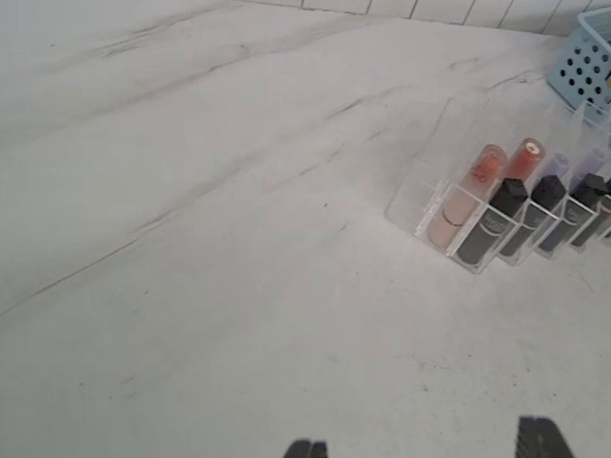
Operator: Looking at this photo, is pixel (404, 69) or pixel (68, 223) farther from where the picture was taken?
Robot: pixel (404, 69)
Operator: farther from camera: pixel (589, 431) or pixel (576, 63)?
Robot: pixel (576, 63)
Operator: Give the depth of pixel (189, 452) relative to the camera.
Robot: 29.4 cm
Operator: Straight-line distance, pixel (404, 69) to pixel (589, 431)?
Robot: 33.0 cm
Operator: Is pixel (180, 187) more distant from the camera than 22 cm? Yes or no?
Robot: yes
